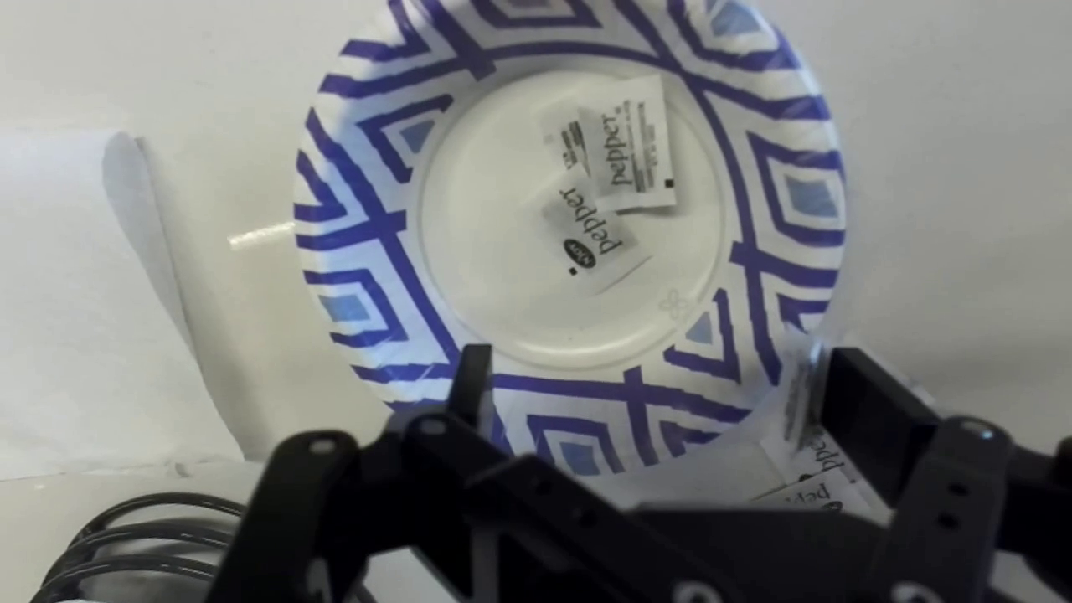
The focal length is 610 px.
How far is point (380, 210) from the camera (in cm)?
19.0
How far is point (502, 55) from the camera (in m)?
0.174
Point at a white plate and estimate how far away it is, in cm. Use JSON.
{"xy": [638, 367], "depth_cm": 20.4}
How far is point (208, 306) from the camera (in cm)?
23.0
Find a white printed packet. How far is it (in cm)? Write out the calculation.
Position in the image: (620, 107)
Opposite edges: (617, 82), (637, 207)
Size in pixels = √((637 − 617)² + (207 − 82)²) = 127 px
Real size ≈ 3.6 cm
Distance from the camera = focal length × real size / size in pixels = 610 × 3.6 / 127 = 17.3 cm
